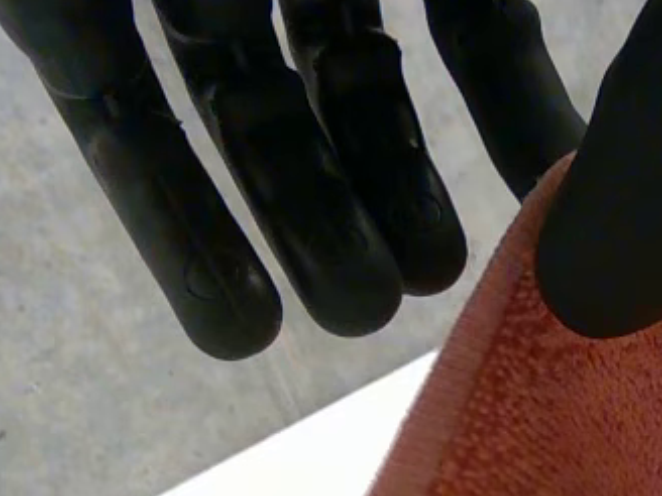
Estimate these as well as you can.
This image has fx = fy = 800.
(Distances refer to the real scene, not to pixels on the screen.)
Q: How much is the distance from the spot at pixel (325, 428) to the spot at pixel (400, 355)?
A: 4.7 inches
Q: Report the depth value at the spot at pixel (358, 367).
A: 28.5 inches
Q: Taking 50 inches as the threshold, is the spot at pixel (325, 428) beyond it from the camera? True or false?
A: false
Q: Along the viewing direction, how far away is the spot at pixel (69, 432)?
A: 25.2 inches
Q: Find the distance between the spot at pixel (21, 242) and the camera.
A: 24.8 inches
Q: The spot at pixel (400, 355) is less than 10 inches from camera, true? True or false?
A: false
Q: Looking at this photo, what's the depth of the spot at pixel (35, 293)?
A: 24.9 inches
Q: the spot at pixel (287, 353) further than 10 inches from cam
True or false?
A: true
